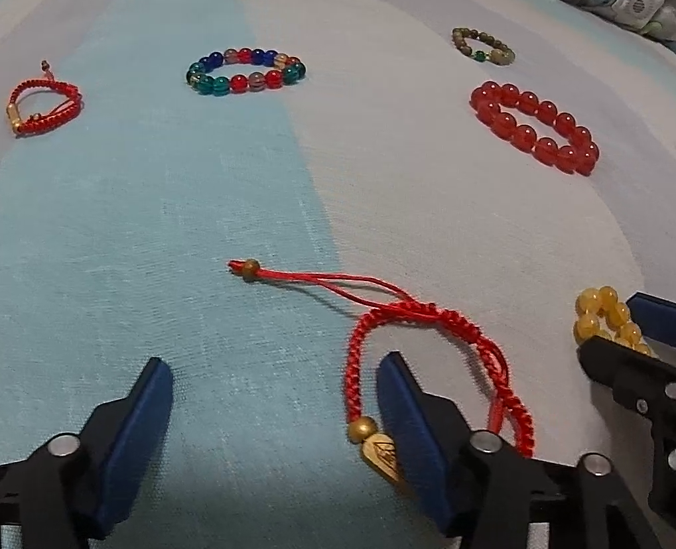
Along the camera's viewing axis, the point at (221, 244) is 13.5 centimetres out.
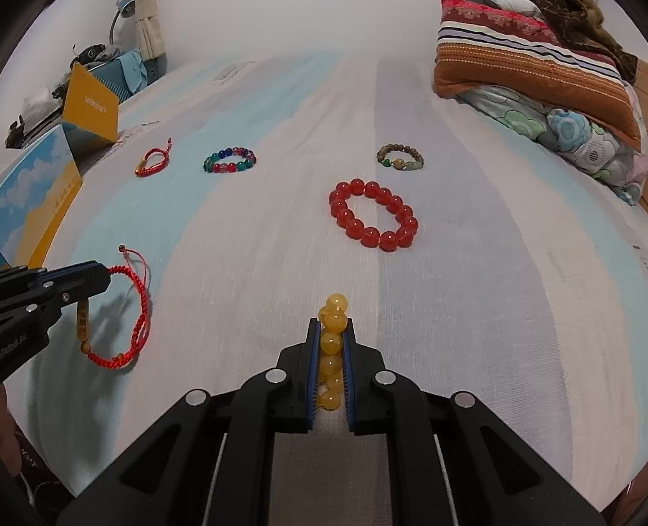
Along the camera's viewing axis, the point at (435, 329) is 14.1 centimetres out.
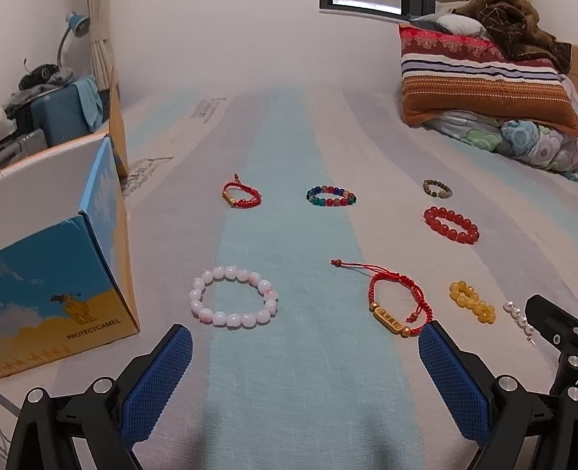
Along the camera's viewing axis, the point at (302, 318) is 22.3 centimetres out.
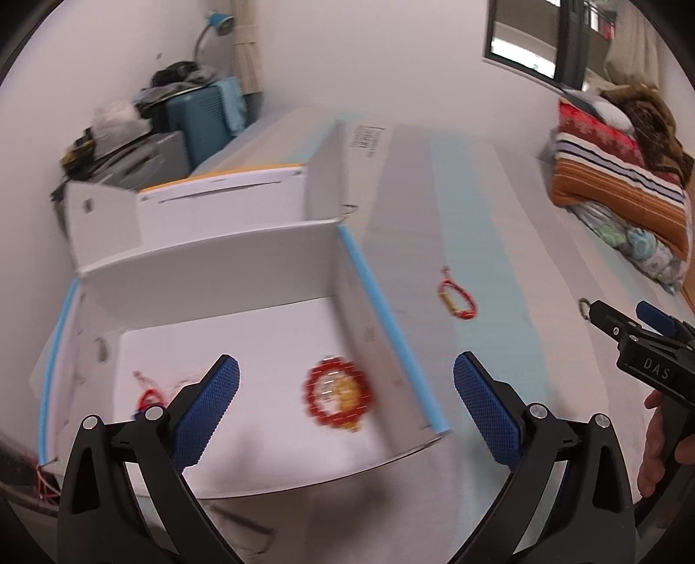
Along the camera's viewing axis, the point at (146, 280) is 24.9 centimetres out.
